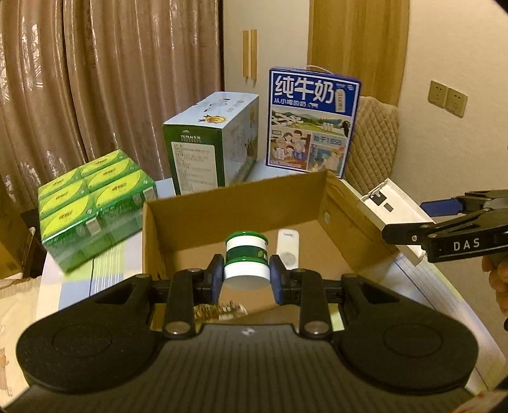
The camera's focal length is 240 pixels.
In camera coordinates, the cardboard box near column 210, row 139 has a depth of 41 cm.
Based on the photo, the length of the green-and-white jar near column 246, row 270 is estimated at 4 cm.
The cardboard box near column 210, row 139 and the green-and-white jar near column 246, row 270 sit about 32 cm from each other.
